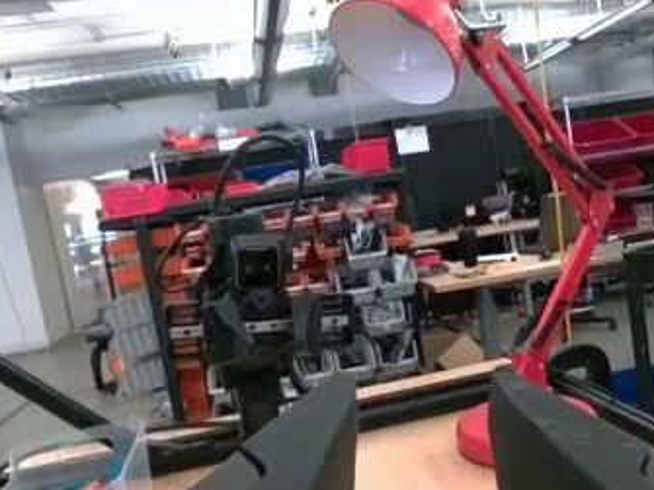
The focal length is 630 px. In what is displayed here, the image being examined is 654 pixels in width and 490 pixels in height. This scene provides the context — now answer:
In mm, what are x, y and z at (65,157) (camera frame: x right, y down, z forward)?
(-2133, -708, 5333)

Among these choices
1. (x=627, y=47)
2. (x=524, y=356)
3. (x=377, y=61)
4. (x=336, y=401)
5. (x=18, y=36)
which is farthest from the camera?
(x=627, y=47)

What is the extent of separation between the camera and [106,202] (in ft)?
8.68

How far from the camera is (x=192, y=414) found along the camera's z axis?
8.548 feet

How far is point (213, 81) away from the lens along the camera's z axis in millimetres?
5292

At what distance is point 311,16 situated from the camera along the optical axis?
4532 mm

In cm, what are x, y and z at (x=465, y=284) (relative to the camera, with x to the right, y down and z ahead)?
(53.5, 15.2, 239.8)

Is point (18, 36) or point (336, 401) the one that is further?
point (18, 36)

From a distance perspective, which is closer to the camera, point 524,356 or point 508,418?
point 508,418

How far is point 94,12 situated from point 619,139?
384.3 cm

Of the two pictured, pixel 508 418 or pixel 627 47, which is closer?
pixel 508 418

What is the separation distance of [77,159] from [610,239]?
14.058ft

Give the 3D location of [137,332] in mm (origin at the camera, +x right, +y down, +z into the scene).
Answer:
(-824, 389, 2785)

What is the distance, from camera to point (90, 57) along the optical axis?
4755 mm

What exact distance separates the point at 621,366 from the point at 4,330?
4.69 m

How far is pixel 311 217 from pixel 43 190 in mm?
3721

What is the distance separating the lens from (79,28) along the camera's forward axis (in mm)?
4527

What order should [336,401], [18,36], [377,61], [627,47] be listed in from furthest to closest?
[627,47] > [18,36] > [377,61] > [336,401]

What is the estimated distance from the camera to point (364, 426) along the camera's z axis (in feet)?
2.47

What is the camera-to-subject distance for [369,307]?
2.34 meters

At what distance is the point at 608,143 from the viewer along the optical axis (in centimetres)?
478.0

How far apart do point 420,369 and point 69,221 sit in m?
3.90

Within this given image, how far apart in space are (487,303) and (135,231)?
58.41 inches
